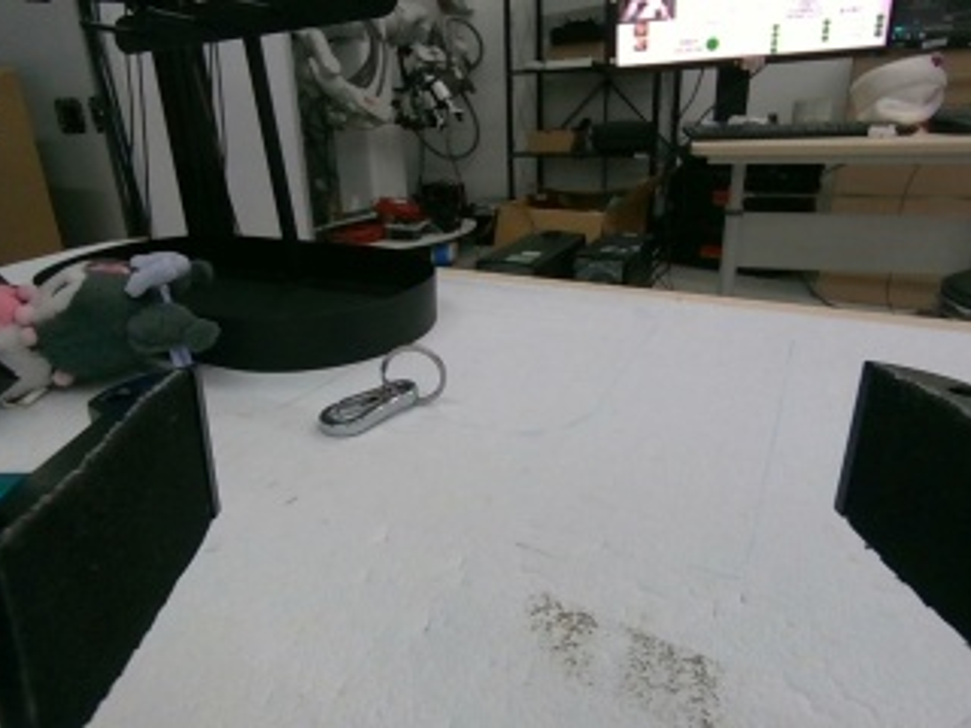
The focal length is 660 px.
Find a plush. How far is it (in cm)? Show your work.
Location: (92, 326)
Edges: (67, 267), (94, 380)
Size in the image = sqrt((94 - 67)**2 + (380 - 267)**2) = 116 px
Real size ~ 5.7 cm
Depth = focal length * real size / size in the image = 660 * 5.7 / 116 = 32.4 cm
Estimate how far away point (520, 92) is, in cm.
327.0
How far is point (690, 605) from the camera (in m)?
0.180
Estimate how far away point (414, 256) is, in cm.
44.6
